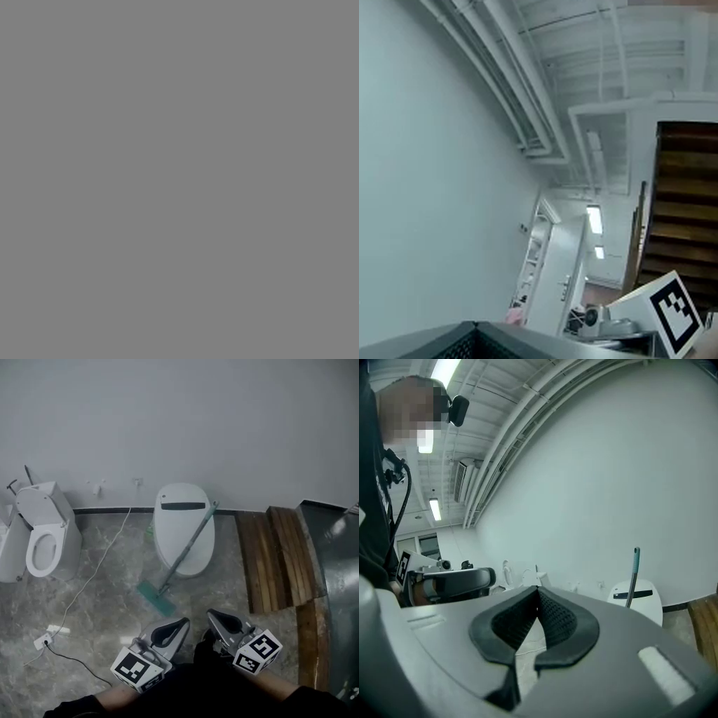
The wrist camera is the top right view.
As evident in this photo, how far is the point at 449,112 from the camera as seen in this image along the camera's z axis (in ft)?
4.572

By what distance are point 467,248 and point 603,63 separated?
1800 mm

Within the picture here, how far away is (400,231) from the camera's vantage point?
982 mm

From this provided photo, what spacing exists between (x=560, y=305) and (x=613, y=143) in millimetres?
1954

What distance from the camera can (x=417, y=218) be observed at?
3.617ft

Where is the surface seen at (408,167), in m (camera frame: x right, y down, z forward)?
(-0.716, -0.093, 1.065)

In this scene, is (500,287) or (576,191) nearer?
(500,287)

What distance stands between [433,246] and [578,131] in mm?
1570

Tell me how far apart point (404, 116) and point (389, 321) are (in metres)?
1.215

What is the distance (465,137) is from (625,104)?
1.213 metres

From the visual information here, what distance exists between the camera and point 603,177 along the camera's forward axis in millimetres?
2679

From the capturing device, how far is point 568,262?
106.72 inches

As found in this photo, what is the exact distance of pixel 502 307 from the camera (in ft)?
6.755

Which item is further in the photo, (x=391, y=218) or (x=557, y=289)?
(x=557, y=289)

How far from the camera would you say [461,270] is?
145.4 centimetres

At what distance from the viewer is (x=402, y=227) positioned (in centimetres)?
99.1

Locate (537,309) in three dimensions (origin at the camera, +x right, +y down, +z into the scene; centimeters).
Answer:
(7.7, 179.6, 271.1)

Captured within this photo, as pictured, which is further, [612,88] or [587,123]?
[587,123]

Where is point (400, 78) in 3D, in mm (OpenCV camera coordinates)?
(-728, -616, 1018)

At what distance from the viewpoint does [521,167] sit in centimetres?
243.5

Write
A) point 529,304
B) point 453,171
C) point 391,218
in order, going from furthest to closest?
point 529,304 > point 453,171 > point 391,218

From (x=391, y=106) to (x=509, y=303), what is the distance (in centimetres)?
228.9

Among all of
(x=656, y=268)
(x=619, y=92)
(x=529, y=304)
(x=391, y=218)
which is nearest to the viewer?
(x=391, y=218)
